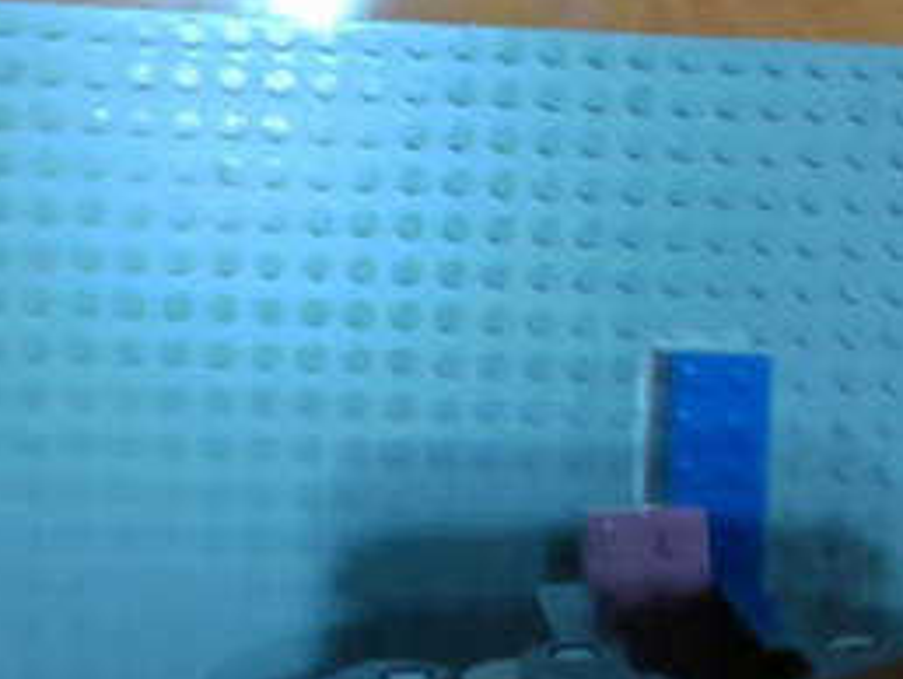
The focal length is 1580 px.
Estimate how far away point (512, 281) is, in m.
0.278
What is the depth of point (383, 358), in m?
0.277
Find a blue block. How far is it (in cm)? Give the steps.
Location: (708, 379)
Edge pixels: (664, 471), (769, 474)
Size in pixels = sqrt((769 - 664)^2 + (474 - 471)^2) = 105 px
Real size: about 1.7 cm
Distance = focal length * real size / size in pixels = 1580 * 1.7 / 105 = 25.6 cm
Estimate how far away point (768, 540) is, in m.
0.279
